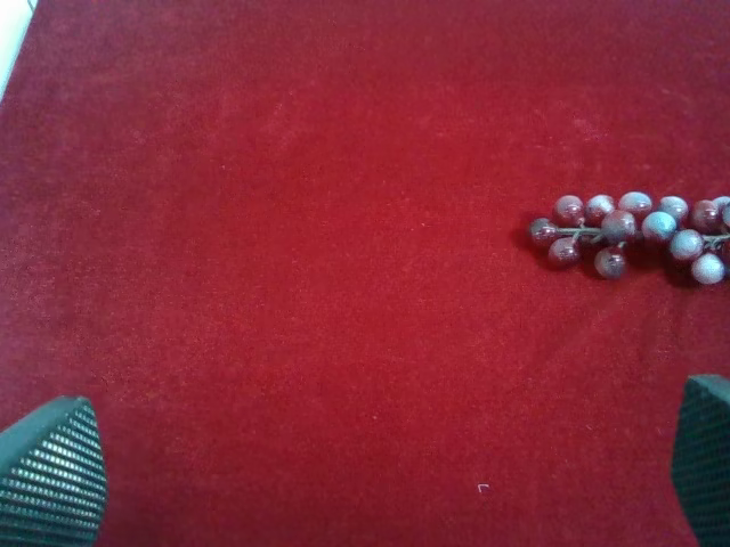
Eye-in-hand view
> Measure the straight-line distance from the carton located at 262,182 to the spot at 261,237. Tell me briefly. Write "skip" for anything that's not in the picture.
skip
